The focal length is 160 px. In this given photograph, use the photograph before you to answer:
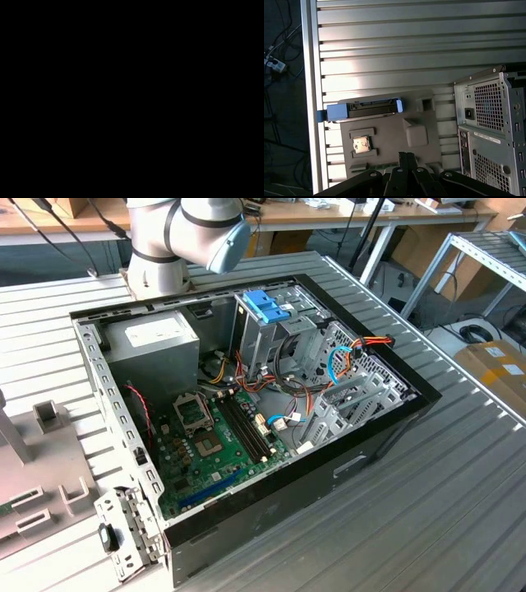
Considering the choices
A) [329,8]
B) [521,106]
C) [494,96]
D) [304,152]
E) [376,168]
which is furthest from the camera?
[304,152]

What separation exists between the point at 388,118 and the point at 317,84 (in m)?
0.18

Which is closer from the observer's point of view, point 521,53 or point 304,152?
point 521,53

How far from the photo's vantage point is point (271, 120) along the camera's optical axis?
46.52 inches

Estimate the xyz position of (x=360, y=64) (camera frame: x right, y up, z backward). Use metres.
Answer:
(-0.081, 0.081, -0.376)

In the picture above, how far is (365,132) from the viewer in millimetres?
358

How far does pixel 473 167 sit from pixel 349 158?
0.26m

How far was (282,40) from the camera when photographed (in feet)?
3.97

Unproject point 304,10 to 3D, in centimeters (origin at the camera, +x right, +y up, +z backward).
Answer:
(-21.2, 20.9, -37.3)

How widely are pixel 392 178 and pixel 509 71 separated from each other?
0.684ft

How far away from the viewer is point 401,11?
1.250 feet

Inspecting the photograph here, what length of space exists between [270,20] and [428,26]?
1.38 metres

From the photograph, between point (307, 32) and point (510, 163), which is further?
point (307, 32)

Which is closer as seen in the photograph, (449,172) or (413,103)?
(449,172)

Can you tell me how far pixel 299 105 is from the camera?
1.20m

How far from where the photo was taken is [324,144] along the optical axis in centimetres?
37.0

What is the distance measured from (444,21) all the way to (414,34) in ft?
0.26

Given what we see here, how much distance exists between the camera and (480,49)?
1.262ft

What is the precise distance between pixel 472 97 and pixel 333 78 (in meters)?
0.31

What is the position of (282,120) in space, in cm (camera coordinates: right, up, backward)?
(-83.5, -15.0, -118.6)

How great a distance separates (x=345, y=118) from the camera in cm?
21.3

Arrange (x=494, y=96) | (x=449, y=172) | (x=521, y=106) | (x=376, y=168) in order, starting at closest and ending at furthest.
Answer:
(x=449, y=172) → (x=521, y=106) → (x=494, y=96) → (x=376, y=168)

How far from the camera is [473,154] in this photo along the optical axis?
306 mm
